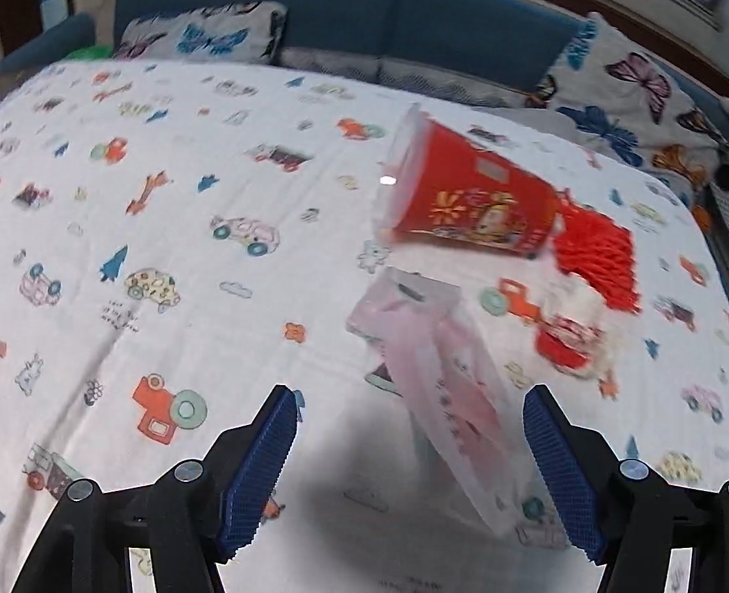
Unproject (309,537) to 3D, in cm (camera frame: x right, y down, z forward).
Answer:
(-2.9, 11.4, 16.6)

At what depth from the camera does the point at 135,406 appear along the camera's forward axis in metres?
0.19

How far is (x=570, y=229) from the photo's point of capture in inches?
10.23

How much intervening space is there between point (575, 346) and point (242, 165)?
0.919 feet

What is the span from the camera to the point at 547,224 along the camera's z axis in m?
0.25

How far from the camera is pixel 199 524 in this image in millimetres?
65

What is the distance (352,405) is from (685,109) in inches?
46.97

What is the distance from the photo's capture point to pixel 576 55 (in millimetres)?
803

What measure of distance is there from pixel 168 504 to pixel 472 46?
1173 millimetres

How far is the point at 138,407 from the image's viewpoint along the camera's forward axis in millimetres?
190

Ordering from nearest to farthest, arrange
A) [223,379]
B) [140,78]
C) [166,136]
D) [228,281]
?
[223,379] → [228,281] → [166,136] → [140,78]

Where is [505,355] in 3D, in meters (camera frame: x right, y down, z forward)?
(0.087, 0.037, 0.236)

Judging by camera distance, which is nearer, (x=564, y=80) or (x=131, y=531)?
(x=131, y=531)

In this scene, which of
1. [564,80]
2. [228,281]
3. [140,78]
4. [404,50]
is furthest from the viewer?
[404,50]

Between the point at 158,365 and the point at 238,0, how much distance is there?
123.0 centimetres

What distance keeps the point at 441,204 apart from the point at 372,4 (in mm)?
1018

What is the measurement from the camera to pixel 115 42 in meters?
1.06

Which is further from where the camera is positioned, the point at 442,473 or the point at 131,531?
the point at 442,473

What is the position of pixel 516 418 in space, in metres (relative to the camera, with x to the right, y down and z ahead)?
(0.086, 0.071, 0.212)

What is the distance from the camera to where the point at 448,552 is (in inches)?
6.54

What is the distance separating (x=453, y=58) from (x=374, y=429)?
1.08 metres

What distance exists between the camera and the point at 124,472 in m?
0.17

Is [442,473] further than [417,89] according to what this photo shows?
No
